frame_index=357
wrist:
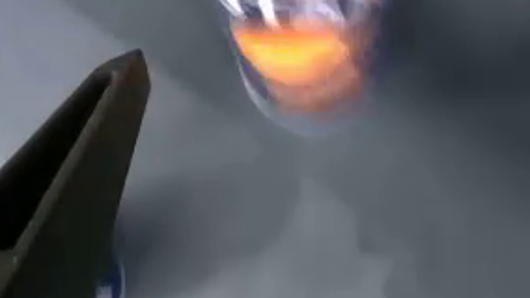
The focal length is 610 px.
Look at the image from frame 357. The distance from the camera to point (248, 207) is 27.8cm.
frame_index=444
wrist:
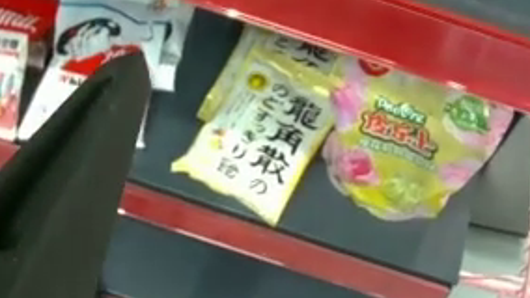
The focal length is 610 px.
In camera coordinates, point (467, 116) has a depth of 54.6cm.
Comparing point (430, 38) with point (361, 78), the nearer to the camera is point (430, 38).
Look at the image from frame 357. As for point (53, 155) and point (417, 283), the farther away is point (417, 283).
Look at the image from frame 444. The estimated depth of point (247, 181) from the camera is 68.8cm.
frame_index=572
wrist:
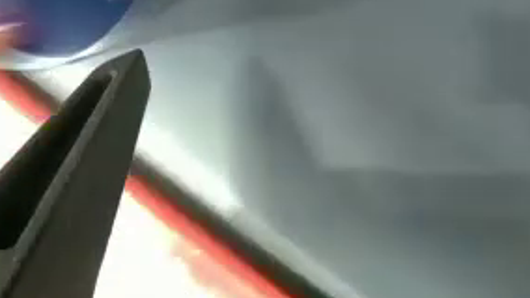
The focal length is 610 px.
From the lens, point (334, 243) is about 15.9cm away.
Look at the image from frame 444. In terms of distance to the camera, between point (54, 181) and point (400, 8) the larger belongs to point (400, 8).
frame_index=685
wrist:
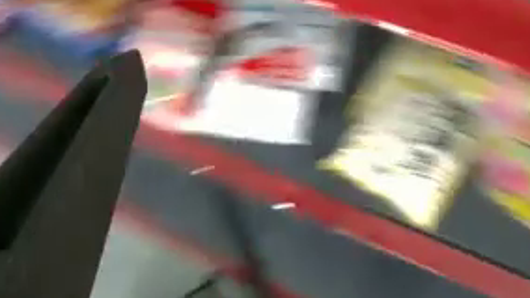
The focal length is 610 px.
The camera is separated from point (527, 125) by 55.0cm.
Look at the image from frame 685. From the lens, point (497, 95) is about 56.0cm away.
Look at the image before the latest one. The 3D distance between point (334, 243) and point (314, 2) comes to 6.6cm.
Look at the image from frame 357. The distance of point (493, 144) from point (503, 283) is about 6.2cm.
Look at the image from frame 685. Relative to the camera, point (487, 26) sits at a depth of 27.8cm.
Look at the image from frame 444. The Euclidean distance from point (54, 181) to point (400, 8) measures 23.1cm.
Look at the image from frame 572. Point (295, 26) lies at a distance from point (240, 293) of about 7.4cm.
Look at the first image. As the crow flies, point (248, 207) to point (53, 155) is 18.0cm.
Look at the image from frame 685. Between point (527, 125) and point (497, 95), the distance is 3.9cm.
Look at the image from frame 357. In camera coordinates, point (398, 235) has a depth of 26.6cm.
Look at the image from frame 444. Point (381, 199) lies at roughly 67.0cm from the camera.
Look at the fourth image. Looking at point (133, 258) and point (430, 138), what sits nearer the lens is point (430, 138).
